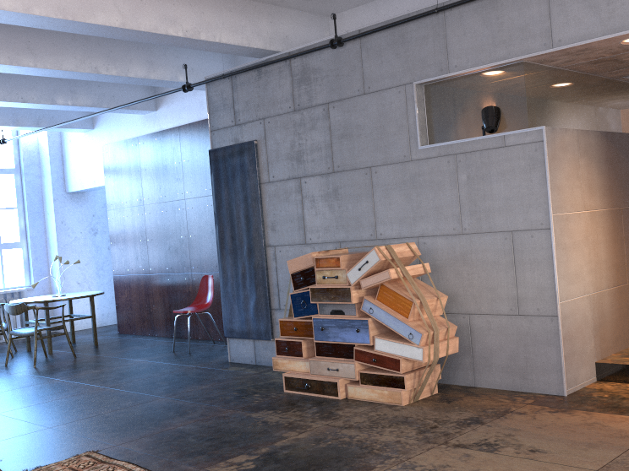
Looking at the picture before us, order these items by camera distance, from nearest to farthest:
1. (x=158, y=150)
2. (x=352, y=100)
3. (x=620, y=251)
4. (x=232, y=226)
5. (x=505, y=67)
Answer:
1. (x=505, y=67)
2. (x=620, y=251)
3. (x=352, y=100)
4. (x=232, y=226)
5. (x=158, y=150)

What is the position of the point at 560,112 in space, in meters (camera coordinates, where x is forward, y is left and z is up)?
(6.35, -2.14, 1.07)

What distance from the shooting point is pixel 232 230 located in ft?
28.5

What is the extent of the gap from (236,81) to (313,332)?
3247 millimetres

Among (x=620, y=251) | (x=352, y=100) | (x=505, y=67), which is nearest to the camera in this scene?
(x=505, y=67)

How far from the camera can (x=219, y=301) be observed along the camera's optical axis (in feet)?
35.3

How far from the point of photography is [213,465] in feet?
16.4

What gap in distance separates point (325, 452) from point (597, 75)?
4.36 meters

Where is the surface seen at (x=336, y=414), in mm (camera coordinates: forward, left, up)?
(5982, -183, -1424)

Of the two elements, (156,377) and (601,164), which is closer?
(601,164)

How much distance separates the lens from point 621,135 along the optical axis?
6728 millimetres

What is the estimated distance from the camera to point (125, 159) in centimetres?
1235

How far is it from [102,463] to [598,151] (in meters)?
4.67

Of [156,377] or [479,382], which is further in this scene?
[156,377]

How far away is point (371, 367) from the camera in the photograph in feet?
21.2

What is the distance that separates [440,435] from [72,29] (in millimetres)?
4830

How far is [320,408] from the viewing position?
245 inches

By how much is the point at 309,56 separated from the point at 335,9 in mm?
1259

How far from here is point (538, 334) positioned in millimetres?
5909

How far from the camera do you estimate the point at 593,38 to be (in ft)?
17.7

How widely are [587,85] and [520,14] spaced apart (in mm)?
1305

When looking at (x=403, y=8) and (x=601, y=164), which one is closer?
(x=601, y=164)

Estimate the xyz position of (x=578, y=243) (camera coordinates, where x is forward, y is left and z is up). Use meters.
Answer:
(6.04, -2.19, -0.07)
